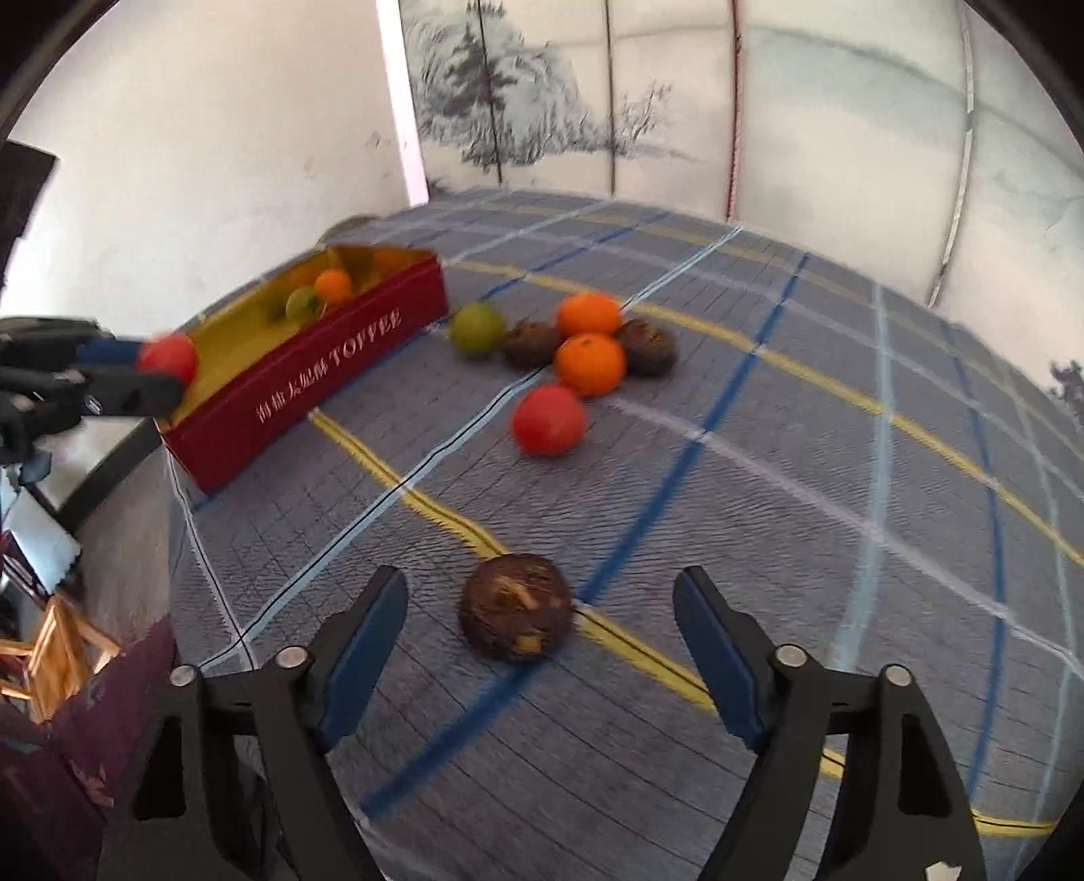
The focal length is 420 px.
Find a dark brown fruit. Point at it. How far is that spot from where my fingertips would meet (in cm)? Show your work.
Where the fingertips would meet: pixel (543, 574), depth ~ 12.9 cm
Dark brown fruit: pixel (517, 615), depth ~ 12.1 cm
Ahead = object depth - fingertip depth = 12.1 - 12.9 = -0.8 cm
Right of the fingertips ~ -0.8 cm
Down from the fingertips ~ 1.1 cm
Straight-line distance = sqrt(ahead**2 + right**2 + down**2) = sqrt((-0.8)**2 + (-0.8)**2 + 1.1**2) = 1.6 cm
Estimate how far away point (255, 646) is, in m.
0.134
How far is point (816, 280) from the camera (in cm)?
34.7
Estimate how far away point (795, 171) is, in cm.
57.0
